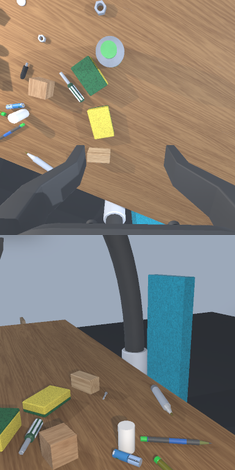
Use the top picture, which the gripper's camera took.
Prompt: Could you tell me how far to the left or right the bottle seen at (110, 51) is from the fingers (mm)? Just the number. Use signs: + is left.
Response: +23

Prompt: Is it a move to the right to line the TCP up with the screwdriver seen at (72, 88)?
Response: No.

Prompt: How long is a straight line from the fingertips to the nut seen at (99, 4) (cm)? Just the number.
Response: 37.2

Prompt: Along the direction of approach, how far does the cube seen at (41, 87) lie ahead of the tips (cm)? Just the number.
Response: 24.7

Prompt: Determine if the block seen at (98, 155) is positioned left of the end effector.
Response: Yes.

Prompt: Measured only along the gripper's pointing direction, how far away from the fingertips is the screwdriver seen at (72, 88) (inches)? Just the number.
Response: 10.9

